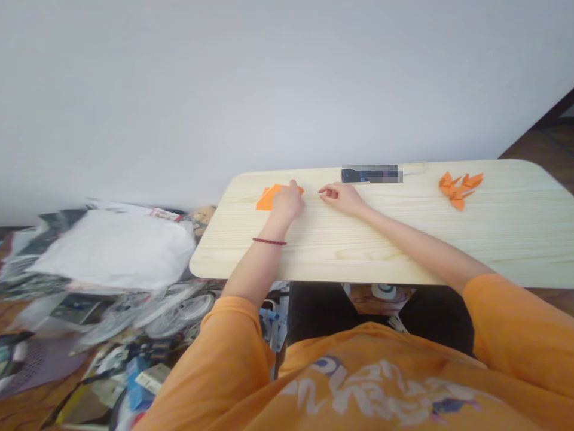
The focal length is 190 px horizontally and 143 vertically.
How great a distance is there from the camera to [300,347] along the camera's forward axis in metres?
0.368

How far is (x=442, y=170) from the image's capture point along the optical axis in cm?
41.6

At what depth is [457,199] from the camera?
357mm

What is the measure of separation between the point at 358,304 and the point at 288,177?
80.4 centimetres

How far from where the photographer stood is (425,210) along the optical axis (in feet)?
1.178

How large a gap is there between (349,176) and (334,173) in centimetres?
4.4

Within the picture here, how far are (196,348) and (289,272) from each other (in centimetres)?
17.2

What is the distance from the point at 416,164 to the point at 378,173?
0.405 feet

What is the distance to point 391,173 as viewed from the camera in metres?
0.423

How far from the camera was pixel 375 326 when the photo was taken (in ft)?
1.229

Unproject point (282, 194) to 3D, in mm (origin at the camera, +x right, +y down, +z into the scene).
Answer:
(-8, -59, 402)

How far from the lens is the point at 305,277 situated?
1.097 ft

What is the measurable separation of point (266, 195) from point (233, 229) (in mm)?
142

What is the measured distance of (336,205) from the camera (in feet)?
1.326

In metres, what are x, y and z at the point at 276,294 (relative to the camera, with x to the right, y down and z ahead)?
(-0.046, 0.501, 0.924)

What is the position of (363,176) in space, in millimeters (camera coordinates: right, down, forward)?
(190, -129, 453)

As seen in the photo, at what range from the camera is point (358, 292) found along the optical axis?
88.1 centimetres
